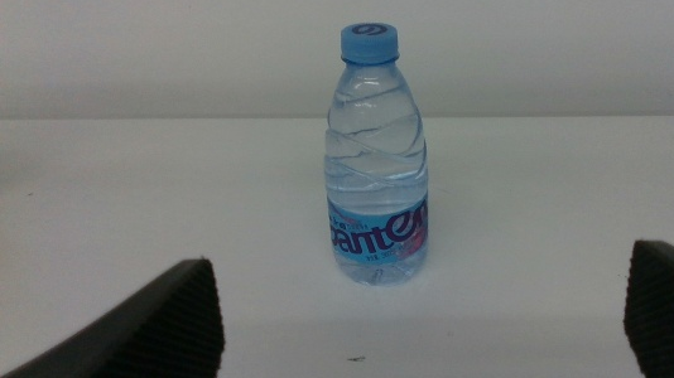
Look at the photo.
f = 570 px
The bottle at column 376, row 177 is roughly 2.3 inches across.
